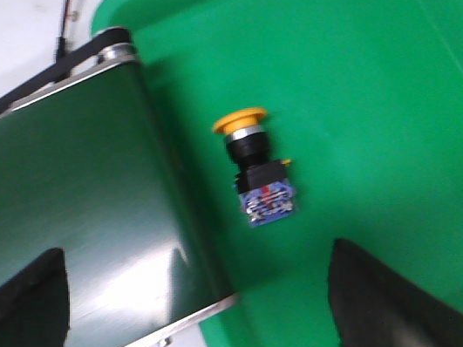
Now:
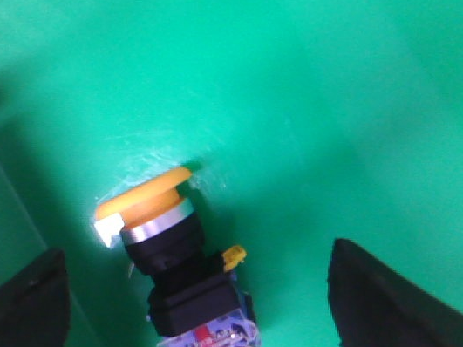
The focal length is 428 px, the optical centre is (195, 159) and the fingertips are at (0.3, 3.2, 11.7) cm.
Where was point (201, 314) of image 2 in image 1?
[265, 178]
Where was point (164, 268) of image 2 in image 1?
[246, 154]
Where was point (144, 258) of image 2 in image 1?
[236, 149]
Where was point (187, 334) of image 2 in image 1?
[256, 189]
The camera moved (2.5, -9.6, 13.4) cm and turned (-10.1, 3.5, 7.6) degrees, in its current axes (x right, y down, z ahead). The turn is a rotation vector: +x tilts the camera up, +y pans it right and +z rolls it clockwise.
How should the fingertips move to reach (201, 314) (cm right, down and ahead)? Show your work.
Same point in image 1: (265, 178)
Lens distortion: small
Without the rotation = (265, 178) rotated by (10.1, -3.5, -7.6) degrees = (236, 95)
Disparity in y = 95 - 314 = -219 px
Pixels from centre = 95 - 159 = -64 px
Depth = (focal length × move down - pixels from centre × move ahead) / disparity = (428 × (-9.6) - (-64) × 13.4) / (-219) = (-4108.8 - (-857.6)) / (-219) = -3251.2 / (-219) = 14.8 cm
Right of the camera = (x - centre x) × depth / focal length = (201 - 195) × 14.8 / 428 = 0.2 cm
Down from the camera = (y - centre y) × depth / focal length = (314 - 159) × 14.8 / 428 = 5.4 cm
Offset = (right, down, depth) - fingertips = (0.2, 5.4, 14.8) - (0.3, 3.2, 11.7) = (-0.1, 2.2, 3.1) cm
Between the fingers? no
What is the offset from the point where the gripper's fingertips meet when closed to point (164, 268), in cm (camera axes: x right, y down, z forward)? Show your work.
Same point in image 1: (246, 154)
Lens distortion: small
Without the rotation = (246, 154) rotated by (10.1, -3.5, -7.6) degrees = (214, 73)
Disparity in y = 73 - 268 = -195 px
Pixels from centre = 73 - 159 = -86 px
Depth = (focal length × move down - pixels from centre × move ahead) / disparity = (428 × (-9.6) - (-86) × 13.4) / (-195) = (-4108.8 - (-1152.4)) / (-195) = -2956.4 / (-195) = 15.2 cm
Right of the camera = (x - centre x) × depth / focal length = (164 - 195) × 15.2 / 428 = -1.1 cm
Down from the camera = (y - centre y) × depth / focal length = (268 - 159) × 15.2 / 428 = 3.9 cm
Offset = (right, down, depth) - fingertips = (-1.1, 3.9, 15.2) - (0.3, 3.2, 11.7) = (-1.4, 0.7, 3.5) cm
Between the fingers? no
